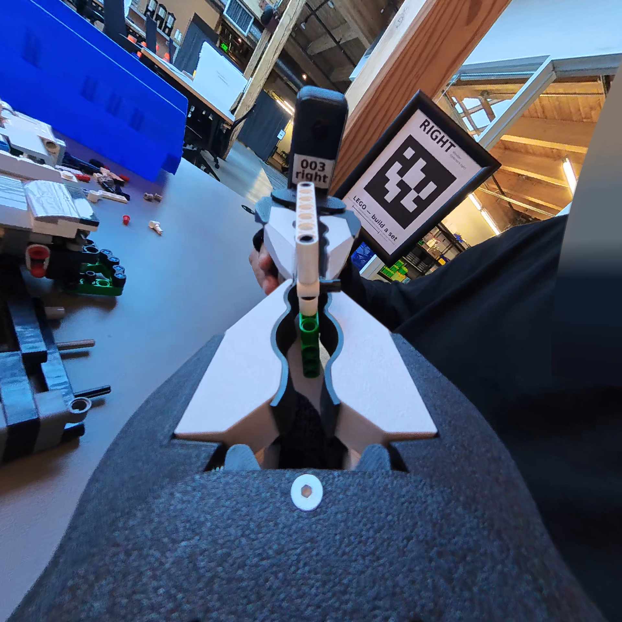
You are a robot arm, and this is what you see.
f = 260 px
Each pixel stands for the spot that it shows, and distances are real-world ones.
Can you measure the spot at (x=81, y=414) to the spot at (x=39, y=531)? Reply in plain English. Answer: The real-world distance between the spot at (x=81, y=414) and the spot at (x=39, y=531) is approximately 0.039 m.
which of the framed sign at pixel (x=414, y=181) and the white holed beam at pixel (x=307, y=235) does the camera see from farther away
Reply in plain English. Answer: Comparing the framed sign at pixel (x=414, y=181) with the white holed beam at pixel (x=307, y=235), the object at greater depth is the framed sign.
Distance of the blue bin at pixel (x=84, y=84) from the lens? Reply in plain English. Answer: The blue bin at pixel (x=84, y=84) is at a depth of 0.284 m.
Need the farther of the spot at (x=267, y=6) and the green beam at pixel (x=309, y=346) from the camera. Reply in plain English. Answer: Seen from the camera, of the spot at (x=267, y=6) and the green beam at pixel (x=309, y=346) the further one is the spot at (x=267, y=6).
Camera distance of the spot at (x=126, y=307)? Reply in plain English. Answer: The spot at (x=126, y=307) sits 0.187 m from the camera.
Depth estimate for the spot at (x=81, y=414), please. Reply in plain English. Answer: The spot at (x=81, y=414) appears at a camera distance of 0.108 m.
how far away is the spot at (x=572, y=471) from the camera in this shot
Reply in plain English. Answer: The spot at (x=572, y=471) lies at roughly 0.194 m from the camera.
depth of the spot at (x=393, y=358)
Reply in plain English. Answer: The spot at (x=393, y=358) appears at a camera distance of 0.086 m.
